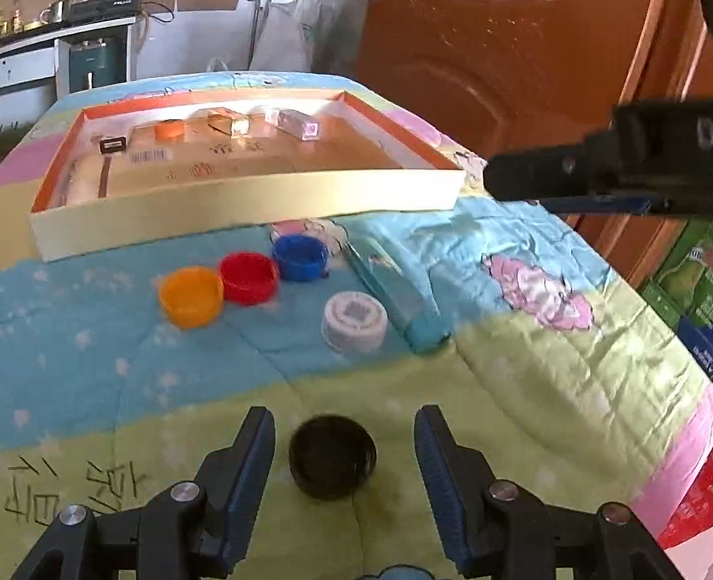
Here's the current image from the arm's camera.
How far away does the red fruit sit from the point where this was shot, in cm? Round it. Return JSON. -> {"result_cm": null}
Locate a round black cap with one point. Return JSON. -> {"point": [332, 457]}
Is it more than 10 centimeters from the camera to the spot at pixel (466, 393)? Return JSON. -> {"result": true}
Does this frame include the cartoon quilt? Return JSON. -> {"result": true}
